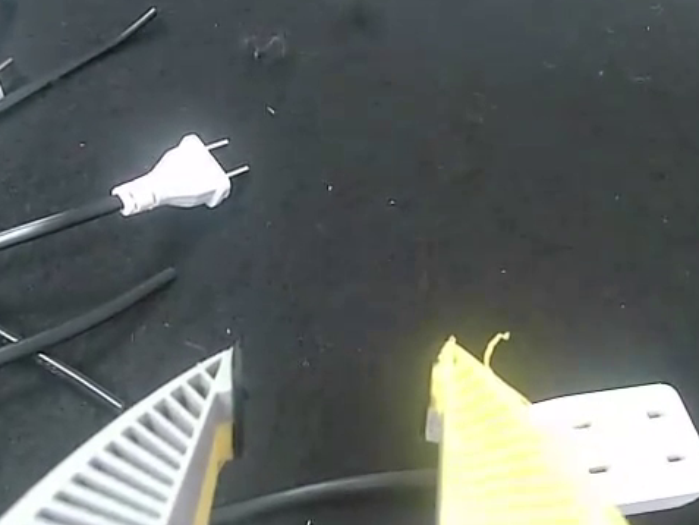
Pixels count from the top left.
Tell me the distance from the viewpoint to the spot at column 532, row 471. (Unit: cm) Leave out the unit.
9.5
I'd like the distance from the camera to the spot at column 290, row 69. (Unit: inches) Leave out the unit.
11.1
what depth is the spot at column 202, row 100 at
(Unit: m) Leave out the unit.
0.266
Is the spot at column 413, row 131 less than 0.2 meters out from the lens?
no
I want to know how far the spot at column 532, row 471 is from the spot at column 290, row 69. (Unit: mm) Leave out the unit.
224
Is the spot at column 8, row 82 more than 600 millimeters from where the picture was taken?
no
